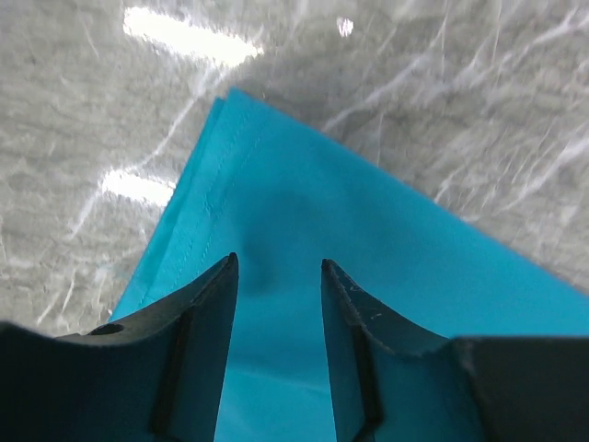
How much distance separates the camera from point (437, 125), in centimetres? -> 16.5 centimetres.
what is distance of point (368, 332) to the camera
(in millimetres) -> 74 millimetres.
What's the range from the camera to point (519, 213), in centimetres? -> 18.4 centimetres.
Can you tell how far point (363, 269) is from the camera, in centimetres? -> 18.2 centimetres.
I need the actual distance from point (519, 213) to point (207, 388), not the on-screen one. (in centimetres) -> 17.1 centimetres.
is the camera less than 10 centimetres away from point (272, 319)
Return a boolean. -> False
